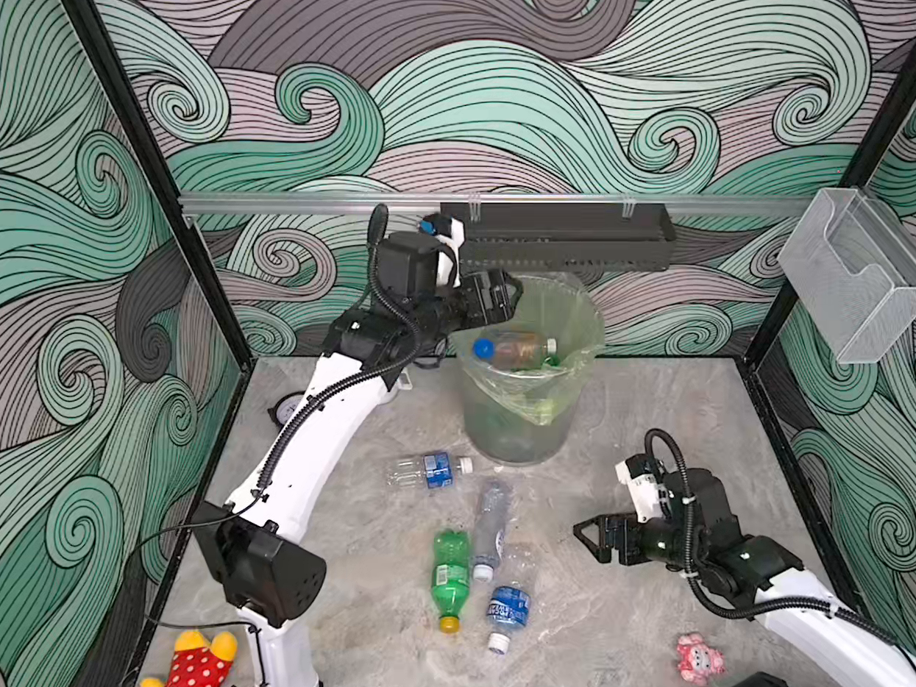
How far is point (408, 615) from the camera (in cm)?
86.4
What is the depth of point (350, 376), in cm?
51.0
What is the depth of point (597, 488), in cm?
101.9
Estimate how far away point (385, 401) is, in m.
1.149
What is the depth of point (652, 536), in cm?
70.5
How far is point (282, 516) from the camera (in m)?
0.465
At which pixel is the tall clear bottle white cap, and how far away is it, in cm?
(496, 502), 98.3 cm
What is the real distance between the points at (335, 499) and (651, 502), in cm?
57.6
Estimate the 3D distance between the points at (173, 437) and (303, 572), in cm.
64.4
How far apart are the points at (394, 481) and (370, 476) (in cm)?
8.4
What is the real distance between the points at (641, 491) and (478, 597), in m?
0.331
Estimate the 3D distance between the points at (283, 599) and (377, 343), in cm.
25.4
